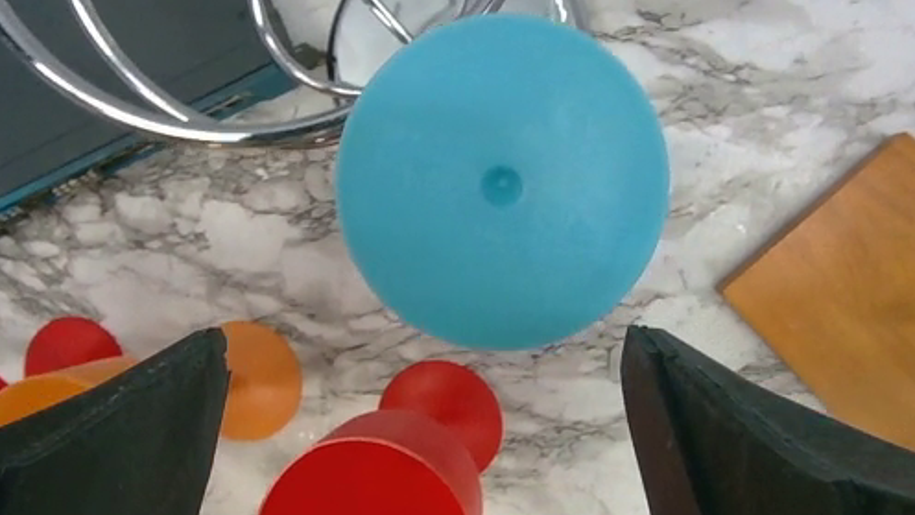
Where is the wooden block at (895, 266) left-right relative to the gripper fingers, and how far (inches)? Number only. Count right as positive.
9
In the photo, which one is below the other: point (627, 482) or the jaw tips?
point (627, 482)
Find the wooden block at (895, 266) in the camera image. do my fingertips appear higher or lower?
lower
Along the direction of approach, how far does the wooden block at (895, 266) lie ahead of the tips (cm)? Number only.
15
